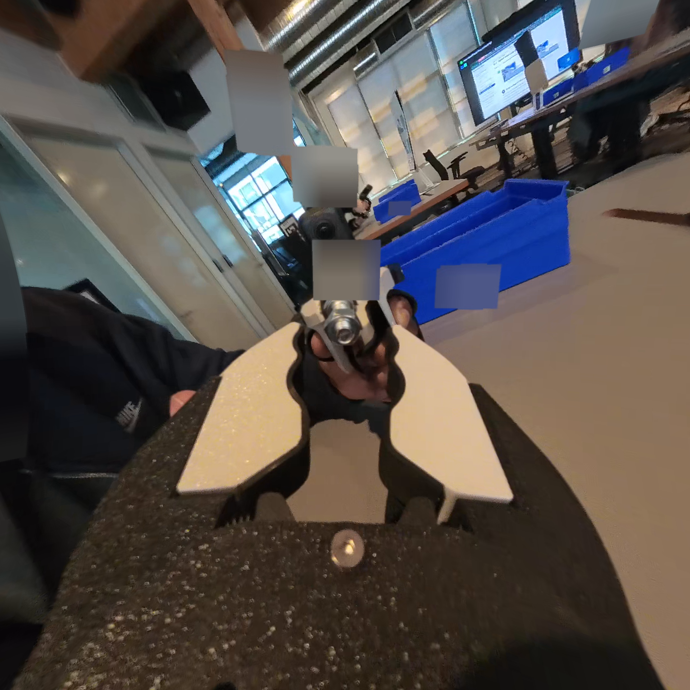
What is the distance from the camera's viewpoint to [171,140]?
328.4cm

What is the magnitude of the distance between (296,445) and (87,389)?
1.128 feet

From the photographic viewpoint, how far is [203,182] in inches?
146.59

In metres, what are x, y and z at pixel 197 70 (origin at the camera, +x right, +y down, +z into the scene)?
(-1.728, -3.225, 3.398)

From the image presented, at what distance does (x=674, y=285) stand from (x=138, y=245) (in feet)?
9.924

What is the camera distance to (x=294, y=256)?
2213 millimetres

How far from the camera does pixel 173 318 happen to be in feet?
7.629

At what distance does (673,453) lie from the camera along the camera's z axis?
6.66 inches

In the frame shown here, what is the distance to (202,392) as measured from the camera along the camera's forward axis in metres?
0.086

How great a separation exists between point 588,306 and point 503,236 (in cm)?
12.9

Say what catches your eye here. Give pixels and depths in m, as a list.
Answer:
- nut [341,330]: 0.137 m
- blue plastic bin [504,239]: 0.371 m
- pale counter [560,373]: 0.254 m

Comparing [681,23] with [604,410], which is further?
[681,23]

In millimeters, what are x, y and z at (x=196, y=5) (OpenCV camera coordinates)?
(-1102, -2527, 2153)

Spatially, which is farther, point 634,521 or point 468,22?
point 468,22

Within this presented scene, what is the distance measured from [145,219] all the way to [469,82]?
192.43 inches

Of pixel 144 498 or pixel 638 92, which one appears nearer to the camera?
pixel 144 498

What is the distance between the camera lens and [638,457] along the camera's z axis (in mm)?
176

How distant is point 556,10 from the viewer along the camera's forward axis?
3.915 metres
